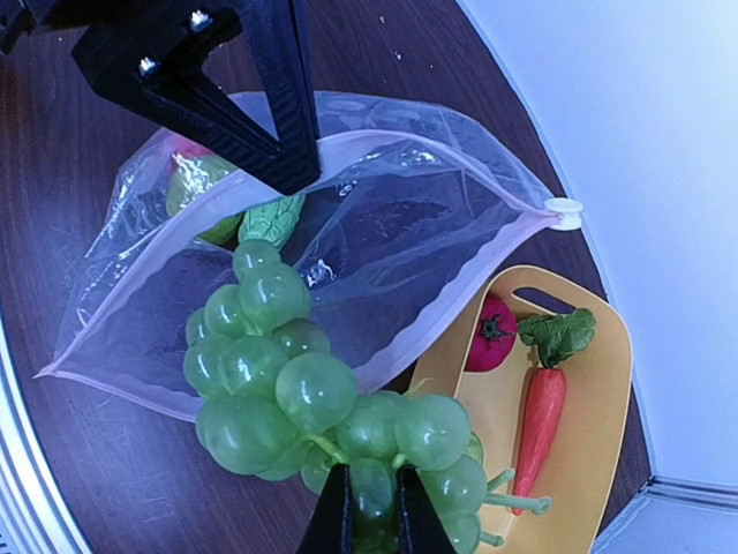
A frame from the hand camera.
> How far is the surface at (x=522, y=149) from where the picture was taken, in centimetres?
Approx. 49.8 centimetres.
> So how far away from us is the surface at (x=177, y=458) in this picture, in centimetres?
Approx. 29.3 centimetres.
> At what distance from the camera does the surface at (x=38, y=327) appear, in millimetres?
Approx. 270 millimetres.
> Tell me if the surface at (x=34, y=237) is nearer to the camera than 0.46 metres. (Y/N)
Y.
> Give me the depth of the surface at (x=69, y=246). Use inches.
Approx. 11.6 inches.
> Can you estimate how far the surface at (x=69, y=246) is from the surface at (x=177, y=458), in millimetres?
Approx. 223 millimetres.
